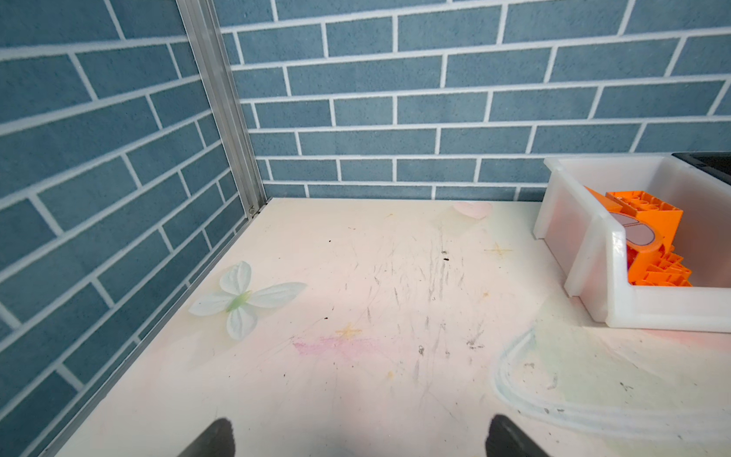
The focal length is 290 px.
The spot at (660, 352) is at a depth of 23 cm.
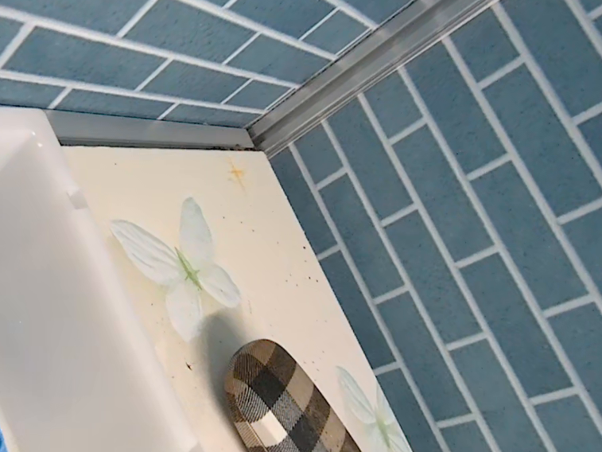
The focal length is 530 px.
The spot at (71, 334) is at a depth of 17 cm.
